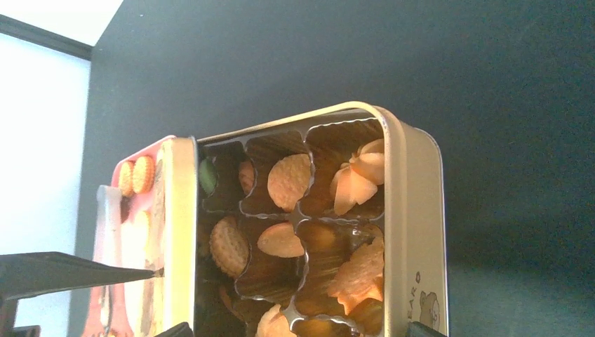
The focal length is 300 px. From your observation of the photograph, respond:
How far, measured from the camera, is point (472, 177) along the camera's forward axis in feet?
0.451

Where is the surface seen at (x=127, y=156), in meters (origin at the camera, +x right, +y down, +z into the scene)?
(-0.254, -0.019, 0.460)

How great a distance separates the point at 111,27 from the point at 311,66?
603 millimetres

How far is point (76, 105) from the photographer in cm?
74.5

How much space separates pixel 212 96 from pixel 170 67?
124 mm

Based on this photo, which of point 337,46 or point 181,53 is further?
point 181,53

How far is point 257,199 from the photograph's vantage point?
6.60 inches

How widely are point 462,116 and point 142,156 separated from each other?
1.195 feet

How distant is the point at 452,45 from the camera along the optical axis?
0.150 m

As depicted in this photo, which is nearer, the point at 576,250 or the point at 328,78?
the point at 576,250

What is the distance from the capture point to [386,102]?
0.562ft

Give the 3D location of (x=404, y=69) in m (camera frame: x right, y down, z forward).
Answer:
(0.061, -0.055, 0.166)

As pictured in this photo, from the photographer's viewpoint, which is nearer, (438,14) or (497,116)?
(497,116)

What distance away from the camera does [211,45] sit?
318 millimetres

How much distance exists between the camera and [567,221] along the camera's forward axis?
114mm

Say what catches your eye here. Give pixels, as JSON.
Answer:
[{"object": "gold tin", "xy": [414, 210]}, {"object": "cookies", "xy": [289, 181]}]

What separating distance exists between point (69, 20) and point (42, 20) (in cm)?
5.8

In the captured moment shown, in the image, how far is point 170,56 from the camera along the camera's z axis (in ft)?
1.278
